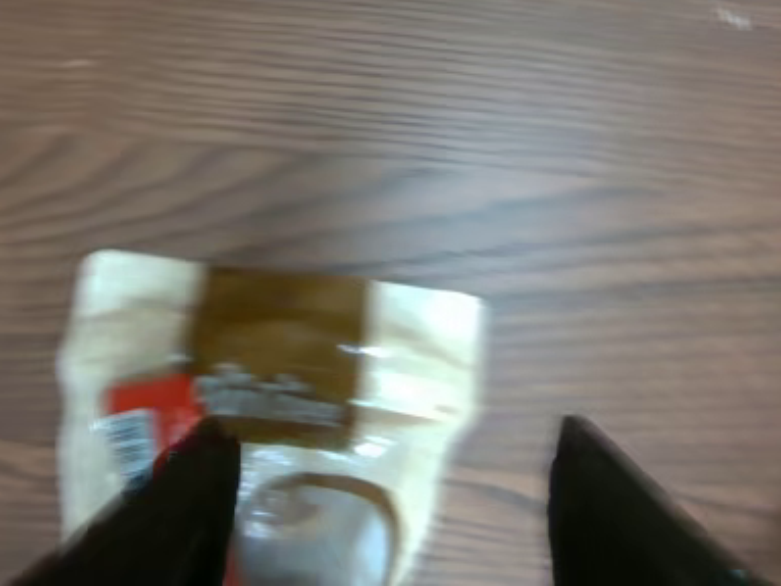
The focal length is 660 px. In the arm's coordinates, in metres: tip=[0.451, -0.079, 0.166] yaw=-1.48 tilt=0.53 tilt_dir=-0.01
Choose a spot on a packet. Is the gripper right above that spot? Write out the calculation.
Packet: at (329, 362)
Spot straight below the gripper: (355, 341)
Error right in the image ≈ -0.010 m
Error up in the image ≈ -0.007 m
Image right, in the arm's axes = (cos(yaw), sin(yaw)) = (cos(-1.48), sin(-1.48)) = (0.091, -0.996)
Image up, in the arm's axes = (-sin(yaw), cos(yaw)) = (0.996, 0.091)
Move = error right · image right + error up · image up = -0.010 · (0.091, -0.996) + (-0.007) · (0.996, 0.091) = (-0.008, 0.009) m
New position = tip + move = (0.451, -0.079) + (-0.008, 0.009) = (0.443, -0.070) m
Distance to move = √((-0.008)² + 0.009²) = 0.012 m
Lined up (within 0.02 m)? 0.012 < 0.02, so yes
